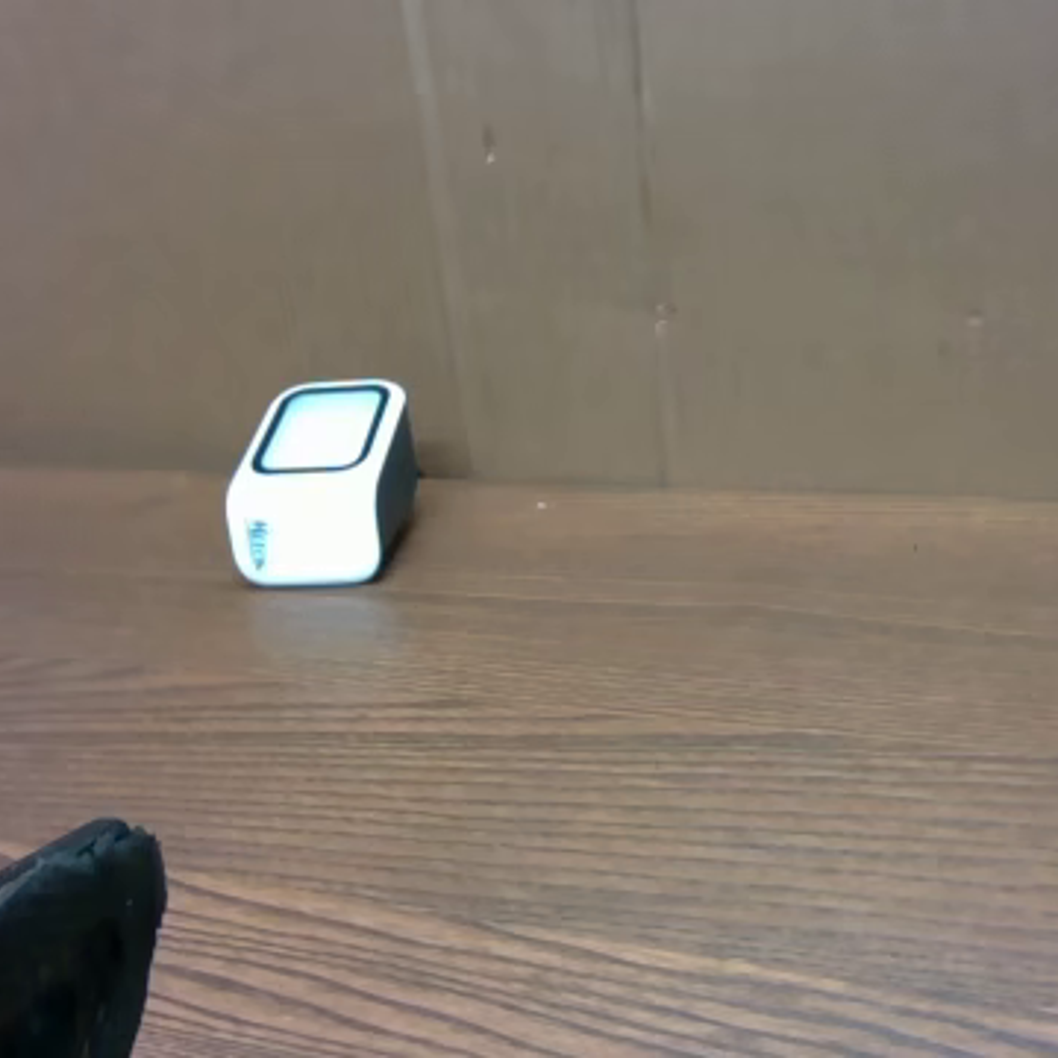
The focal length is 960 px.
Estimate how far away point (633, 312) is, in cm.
61.6
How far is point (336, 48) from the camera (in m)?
0.59
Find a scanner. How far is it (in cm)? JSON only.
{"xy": [327, 483], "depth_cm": 54.1}
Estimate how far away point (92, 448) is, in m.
0.81
